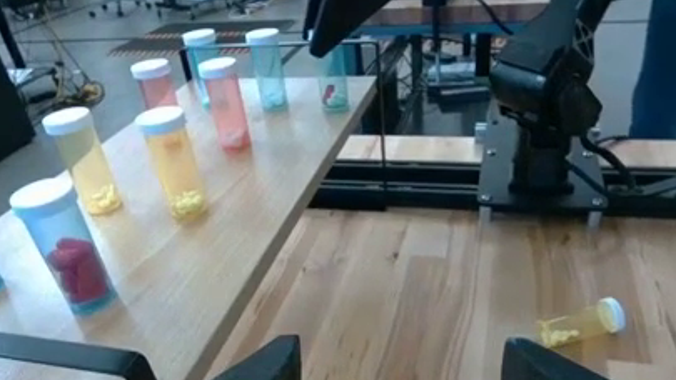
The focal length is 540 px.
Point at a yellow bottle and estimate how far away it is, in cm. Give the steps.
Position in the image: (161, 122)
Opposite edges: (156, 109), (196, 215)
Span in pixels = √((196 − 156)² + (215 − 109)²) = 113 px
Physical span ≈ 6.4 cm
Depth = focal length × physical span ÷ span in pixels = 540 × 6.4 ÷ 113 = 30.6 cm
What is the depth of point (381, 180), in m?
0.600
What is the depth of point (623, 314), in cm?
42.2
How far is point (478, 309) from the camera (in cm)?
44.3
